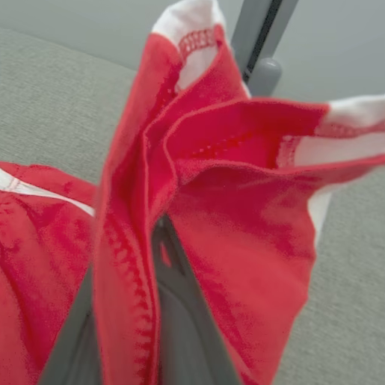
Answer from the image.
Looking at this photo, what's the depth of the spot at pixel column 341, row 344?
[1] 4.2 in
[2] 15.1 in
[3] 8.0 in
3
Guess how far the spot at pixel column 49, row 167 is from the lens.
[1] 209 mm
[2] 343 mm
1
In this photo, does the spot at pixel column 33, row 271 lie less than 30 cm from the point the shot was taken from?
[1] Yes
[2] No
1
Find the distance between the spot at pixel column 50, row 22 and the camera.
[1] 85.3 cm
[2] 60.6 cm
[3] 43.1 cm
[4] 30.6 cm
2
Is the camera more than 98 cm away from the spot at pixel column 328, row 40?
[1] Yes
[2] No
2
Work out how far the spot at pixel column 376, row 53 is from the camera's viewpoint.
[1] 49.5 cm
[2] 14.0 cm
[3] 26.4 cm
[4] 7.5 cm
1
